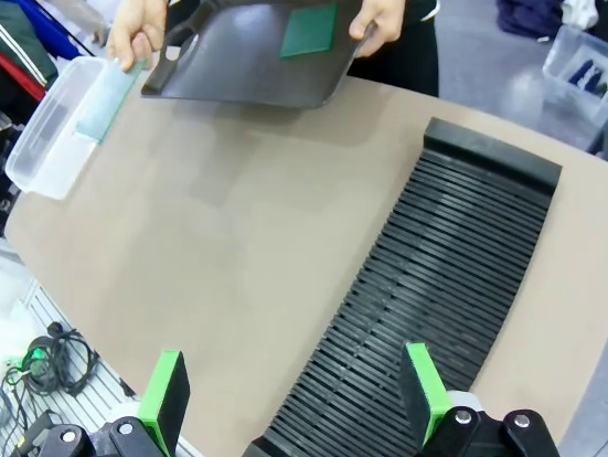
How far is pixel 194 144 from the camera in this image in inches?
26.49

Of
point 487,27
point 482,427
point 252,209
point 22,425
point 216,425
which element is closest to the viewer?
point 482,427

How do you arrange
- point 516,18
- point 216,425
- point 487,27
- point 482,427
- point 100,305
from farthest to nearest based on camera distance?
point 487,27 > point 516,18 > point 100,305 > point 216,425 > point 482,427

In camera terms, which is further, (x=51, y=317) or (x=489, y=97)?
(x=489, y=97)

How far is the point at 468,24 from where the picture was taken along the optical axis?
68.14 inches

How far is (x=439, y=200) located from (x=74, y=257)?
25.90 inches

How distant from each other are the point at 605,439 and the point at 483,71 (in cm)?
158.1

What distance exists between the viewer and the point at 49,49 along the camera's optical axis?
148.7 centimetres

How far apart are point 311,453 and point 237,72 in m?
0.55

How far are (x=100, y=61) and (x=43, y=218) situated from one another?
0.38 metres

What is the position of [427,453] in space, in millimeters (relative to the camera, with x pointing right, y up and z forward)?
(30, -53, 82)

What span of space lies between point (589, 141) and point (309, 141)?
4.669 ft

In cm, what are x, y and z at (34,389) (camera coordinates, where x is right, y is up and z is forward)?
(-63.9, -37.9, 74.5)

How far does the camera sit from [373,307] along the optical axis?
1.485ft

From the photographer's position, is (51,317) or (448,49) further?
(448,49)

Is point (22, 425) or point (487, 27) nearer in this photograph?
point (22, 425)

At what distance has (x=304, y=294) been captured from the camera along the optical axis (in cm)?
50.9

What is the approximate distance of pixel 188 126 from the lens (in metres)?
0.70

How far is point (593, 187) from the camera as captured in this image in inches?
16.55

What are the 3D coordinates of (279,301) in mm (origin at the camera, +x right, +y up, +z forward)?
(-31, -96, 517)

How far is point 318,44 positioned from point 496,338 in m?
0.45

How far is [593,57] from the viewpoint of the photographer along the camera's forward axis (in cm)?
134.3

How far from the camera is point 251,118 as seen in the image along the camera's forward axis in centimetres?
64.8
